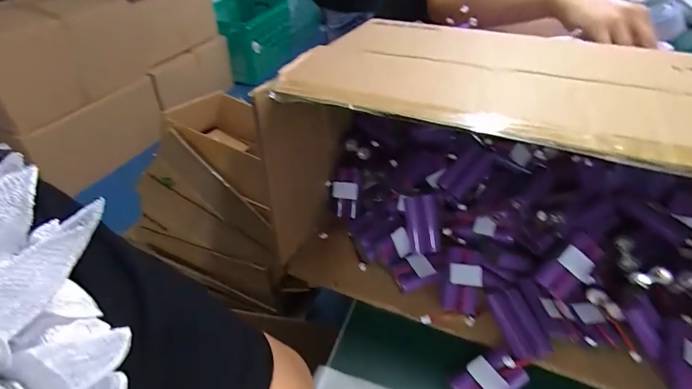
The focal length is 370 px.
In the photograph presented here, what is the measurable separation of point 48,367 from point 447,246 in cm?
35.4

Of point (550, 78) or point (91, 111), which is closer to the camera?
point (550, 78)

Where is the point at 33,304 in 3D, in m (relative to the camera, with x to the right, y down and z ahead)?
(-0.113, 0.040, 0.134)

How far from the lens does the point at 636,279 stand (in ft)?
1.18

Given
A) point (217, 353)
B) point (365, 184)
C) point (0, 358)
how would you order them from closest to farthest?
point (0, 358)
point (217, 353)
point (365, 184)

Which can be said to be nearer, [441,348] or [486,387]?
[486,387]

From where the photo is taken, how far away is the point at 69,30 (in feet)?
4.18

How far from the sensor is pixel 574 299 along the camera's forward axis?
36.5 centimetres

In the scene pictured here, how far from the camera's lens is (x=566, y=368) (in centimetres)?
34.1

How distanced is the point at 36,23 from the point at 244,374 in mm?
1591

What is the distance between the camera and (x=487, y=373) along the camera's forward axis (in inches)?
12.67

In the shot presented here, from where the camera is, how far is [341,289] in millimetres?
408

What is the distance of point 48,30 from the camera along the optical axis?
1273 millimetres

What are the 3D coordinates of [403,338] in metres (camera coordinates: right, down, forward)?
(0.057, 0.143, 0.368)

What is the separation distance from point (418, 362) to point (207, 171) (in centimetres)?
59.7

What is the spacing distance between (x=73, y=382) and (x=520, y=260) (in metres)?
0.38

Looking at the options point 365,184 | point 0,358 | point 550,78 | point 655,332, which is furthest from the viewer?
point 365,184

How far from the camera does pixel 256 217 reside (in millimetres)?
809

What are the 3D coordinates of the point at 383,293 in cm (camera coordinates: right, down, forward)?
(4.0, 10.7, 40.1)

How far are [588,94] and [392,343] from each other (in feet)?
0.90

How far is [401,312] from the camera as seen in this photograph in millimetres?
387

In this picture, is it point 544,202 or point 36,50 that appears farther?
point 36,50

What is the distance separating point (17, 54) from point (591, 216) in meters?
1.72
